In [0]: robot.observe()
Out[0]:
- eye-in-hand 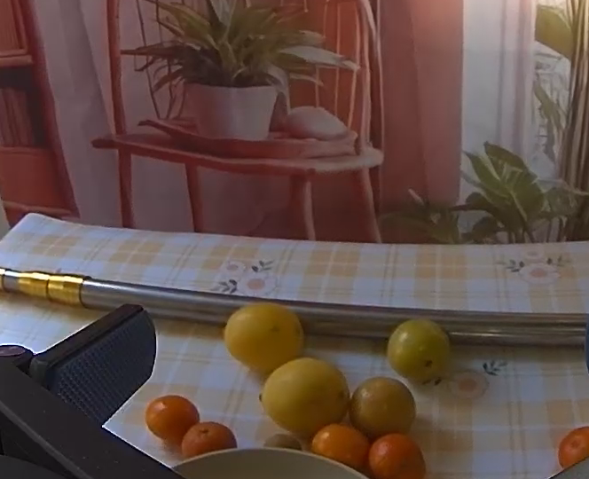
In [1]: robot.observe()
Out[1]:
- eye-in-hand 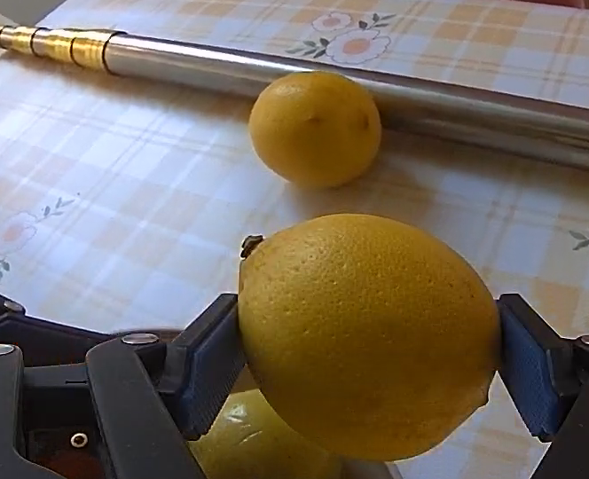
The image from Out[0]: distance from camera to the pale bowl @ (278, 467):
42.4 centimetres.
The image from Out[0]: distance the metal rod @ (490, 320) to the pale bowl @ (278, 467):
21.0 centimetres.
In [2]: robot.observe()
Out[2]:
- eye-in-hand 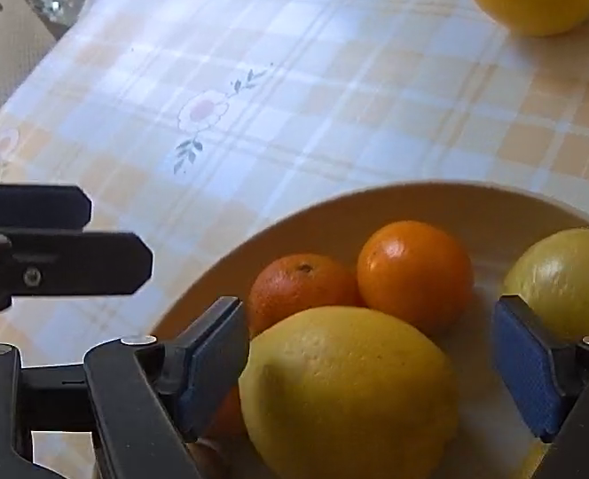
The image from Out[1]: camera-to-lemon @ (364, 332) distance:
11.6 centimetres.
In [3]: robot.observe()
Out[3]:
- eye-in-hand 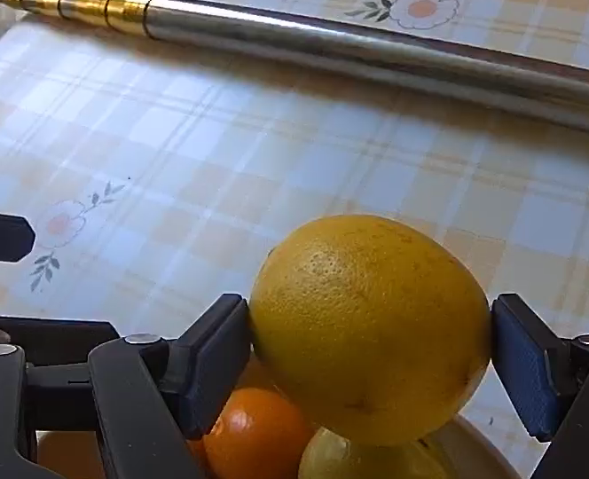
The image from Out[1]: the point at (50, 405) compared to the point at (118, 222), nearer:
The point at (50, 405).
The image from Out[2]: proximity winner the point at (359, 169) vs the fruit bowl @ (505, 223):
The fruit bowl @ (505, 223).
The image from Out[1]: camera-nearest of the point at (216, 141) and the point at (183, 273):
The point at (183, 273).
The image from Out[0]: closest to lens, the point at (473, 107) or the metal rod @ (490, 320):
The metal rod @ (490, 320).
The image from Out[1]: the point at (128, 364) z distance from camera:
9.3 centimetres.
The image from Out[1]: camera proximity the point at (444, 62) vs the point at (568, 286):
The point at (568, 286).
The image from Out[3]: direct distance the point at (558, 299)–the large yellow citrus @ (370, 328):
14.1 centimetres.
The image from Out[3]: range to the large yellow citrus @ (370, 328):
12.4 centimetres.
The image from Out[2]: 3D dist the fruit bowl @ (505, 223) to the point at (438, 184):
2.6 centimetres.
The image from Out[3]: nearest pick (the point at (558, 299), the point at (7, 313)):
The point at (558, 299).
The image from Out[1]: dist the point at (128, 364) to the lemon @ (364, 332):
4.3 centimetres.
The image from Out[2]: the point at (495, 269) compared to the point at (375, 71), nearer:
The point at (495, 269).
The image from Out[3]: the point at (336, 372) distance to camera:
12.6 centimetres.
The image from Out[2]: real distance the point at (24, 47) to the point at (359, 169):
108.4 centimetres.
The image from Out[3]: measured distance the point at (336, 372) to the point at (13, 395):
6.4 centimetres.
